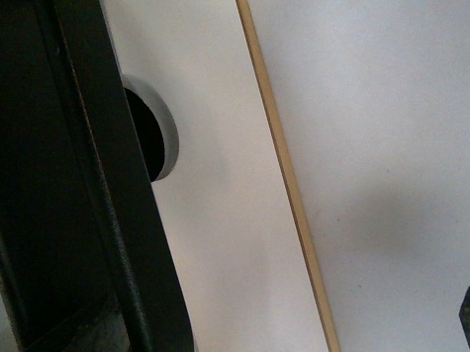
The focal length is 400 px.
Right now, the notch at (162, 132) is 9cm from the gripper tips.
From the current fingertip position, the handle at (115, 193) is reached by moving 4cm left, 3cm up and 0cm back.
